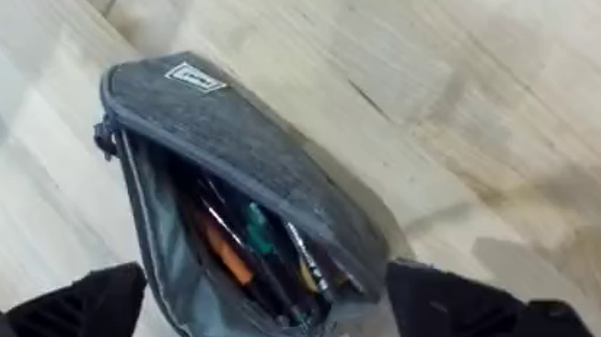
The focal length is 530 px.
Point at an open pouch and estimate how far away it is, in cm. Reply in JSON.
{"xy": [243, 222], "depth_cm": 35.5}
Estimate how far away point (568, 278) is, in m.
0.303
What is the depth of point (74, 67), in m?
0.445
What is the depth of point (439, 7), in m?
0.319
